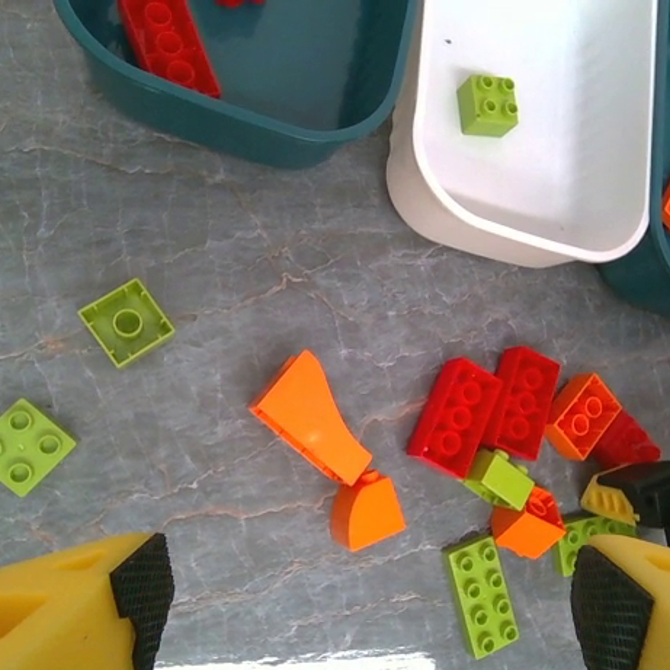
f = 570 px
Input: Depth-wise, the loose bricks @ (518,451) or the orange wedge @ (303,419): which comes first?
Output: orange wedge
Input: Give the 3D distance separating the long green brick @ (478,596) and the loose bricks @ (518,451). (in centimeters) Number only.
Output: 9
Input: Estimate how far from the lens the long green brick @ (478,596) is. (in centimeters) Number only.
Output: 33
